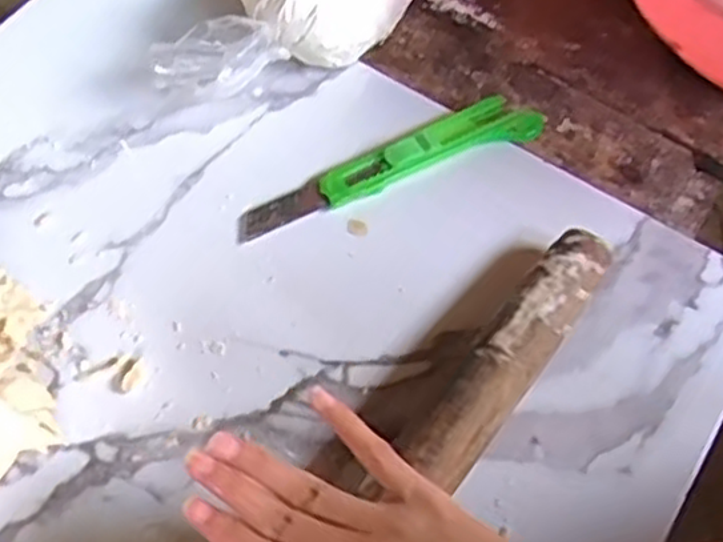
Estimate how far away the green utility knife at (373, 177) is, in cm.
50.8
